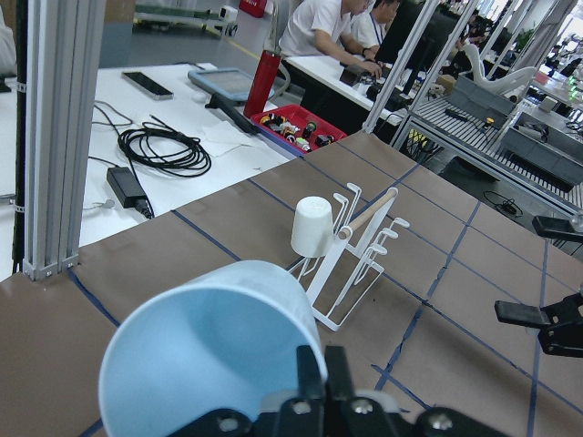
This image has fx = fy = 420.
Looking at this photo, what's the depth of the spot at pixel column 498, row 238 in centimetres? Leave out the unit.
124.2
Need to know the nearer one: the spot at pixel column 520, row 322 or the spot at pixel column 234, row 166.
spot at pixel column 520, row 322
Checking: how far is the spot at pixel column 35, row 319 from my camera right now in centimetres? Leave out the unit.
53.3
